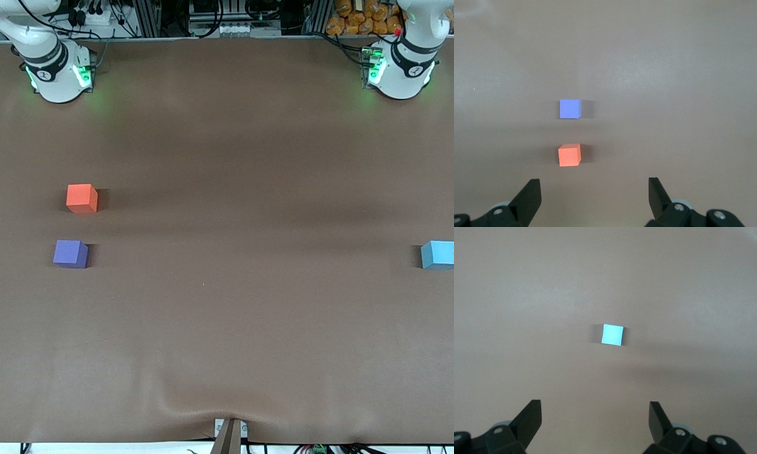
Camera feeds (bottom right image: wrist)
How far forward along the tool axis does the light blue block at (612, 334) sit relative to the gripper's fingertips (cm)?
About 41.1 cm.
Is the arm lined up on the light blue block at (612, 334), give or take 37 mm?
Nope.
